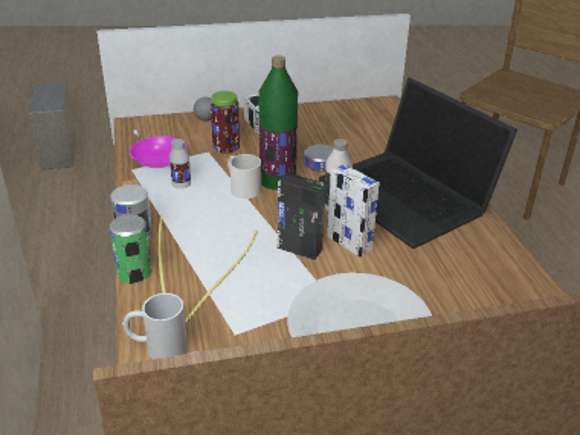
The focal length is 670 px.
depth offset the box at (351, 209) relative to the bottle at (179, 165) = -0.20 metres
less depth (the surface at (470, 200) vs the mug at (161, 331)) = The mug at (161, 331)
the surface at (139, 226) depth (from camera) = 1.24 metres
